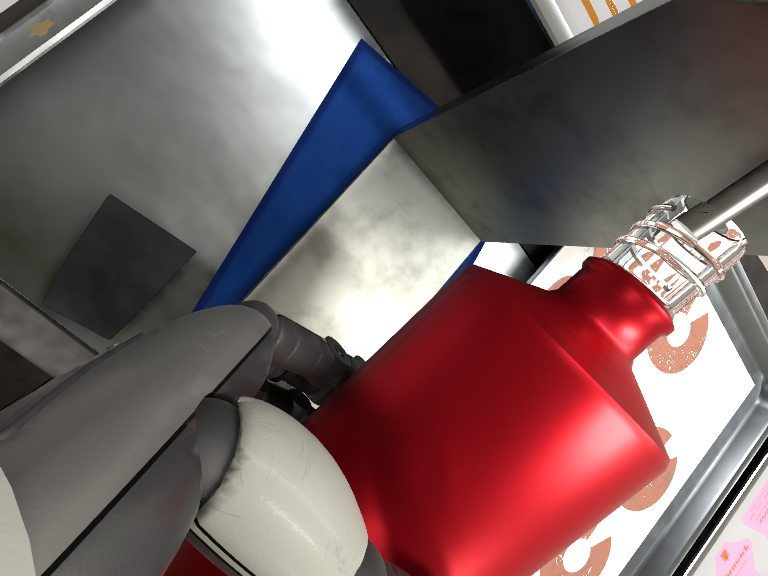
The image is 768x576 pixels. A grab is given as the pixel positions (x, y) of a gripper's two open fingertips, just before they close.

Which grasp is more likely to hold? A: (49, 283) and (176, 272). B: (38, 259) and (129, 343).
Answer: B

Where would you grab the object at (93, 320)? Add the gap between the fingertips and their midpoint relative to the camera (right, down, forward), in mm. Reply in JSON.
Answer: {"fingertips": [[49, 240], [166, 313]], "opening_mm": 70, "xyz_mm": [-154, -5, 246]}

